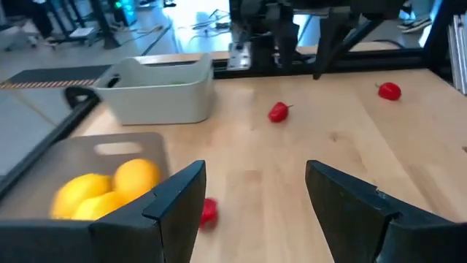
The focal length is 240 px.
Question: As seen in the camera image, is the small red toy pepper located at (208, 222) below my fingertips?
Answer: Yes.

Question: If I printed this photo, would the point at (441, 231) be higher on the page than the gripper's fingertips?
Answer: No.

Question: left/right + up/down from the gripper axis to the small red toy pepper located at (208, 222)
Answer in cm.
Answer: It's 4.2 centimetres left and 13.3 centimetres down in the gripper's frame.

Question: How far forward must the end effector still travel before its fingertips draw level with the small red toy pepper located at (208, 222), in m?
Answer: Around 0.124 metres to go.

